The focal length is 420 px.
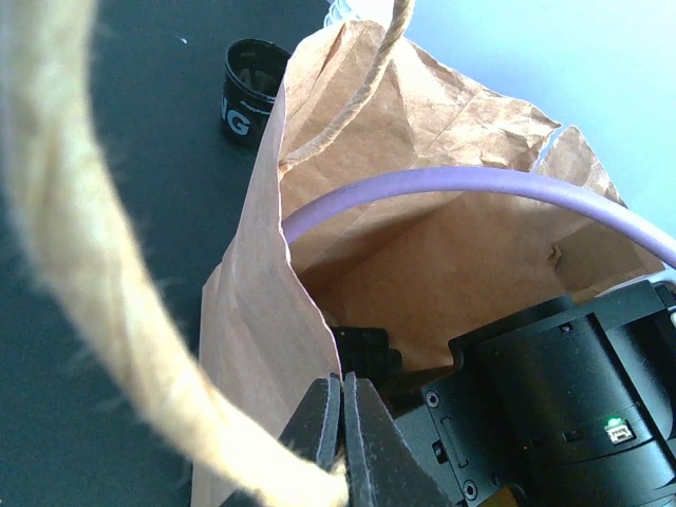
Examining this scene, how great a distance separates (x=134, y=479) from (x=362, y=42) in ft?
1.137

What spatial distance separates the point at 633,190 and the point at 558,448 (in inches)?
25.99

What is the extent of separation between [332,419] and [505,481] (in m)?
0.141

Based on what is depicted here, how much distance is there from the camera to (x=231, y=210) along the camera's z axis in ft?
1.514

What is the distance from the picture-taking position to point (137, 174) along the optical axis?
43.2cm

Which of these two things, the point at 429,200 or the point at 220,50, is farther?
the point at 220,50

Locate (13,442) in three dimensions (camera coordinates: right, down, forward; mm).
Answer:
(-238, 136, 299)

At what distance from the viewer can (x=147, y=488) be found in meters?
0.321

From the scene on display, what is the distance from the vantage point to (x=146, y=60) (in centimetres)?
50.1

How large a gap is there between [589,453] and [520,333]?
0.153 ft

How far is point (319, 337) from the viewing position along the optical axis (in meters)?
0.123

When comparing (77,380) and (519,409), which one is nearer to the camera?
(519,409)

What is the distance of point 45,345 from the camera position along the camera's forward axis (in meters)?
0.333

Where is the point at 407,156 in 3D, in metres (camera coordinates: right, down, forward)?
(0.036, -0.052, 0.218)

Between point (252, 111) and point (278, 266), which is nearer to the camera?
point (278, 266)

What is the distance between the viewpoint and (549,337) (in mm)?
155

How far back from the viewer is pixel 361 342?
312mm
